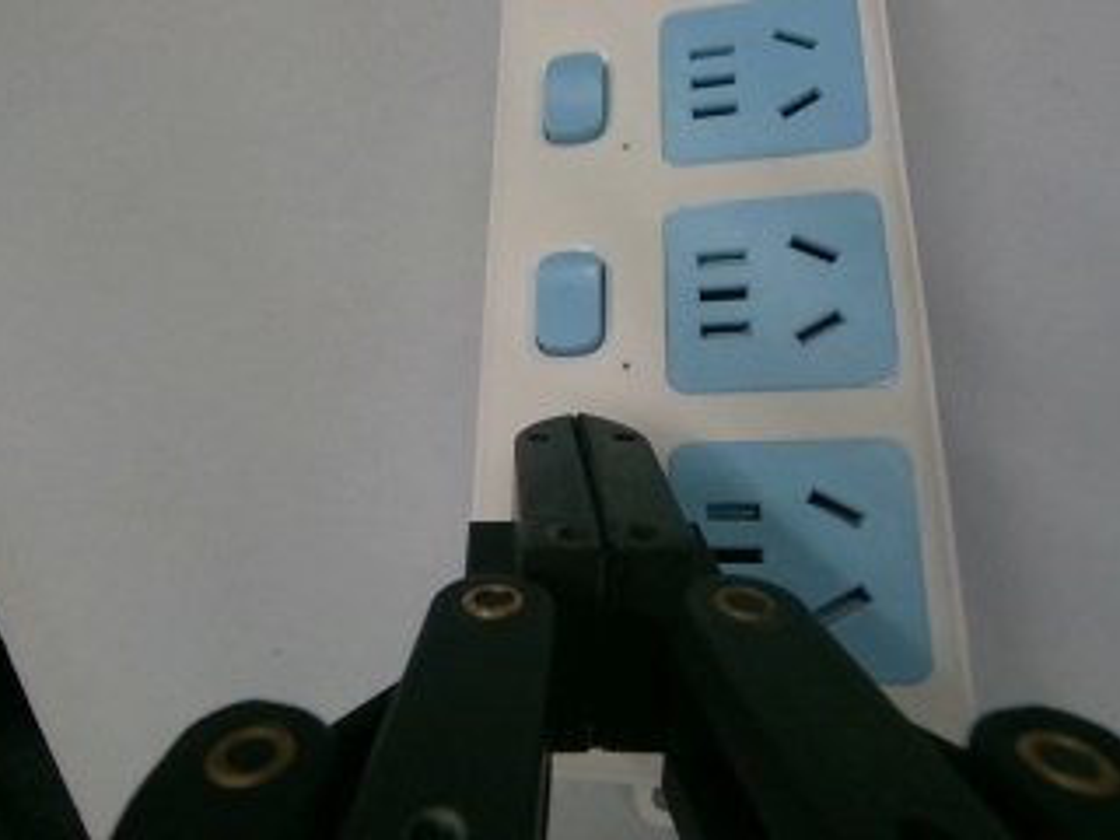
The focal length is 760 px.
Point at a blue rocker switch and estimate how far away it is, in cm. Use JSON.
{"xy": [572, 271], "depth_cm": 12.9}
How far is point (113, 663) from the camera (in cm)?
16.3
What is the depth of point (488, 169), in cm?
17.6
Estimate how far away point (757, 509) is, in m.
0.111
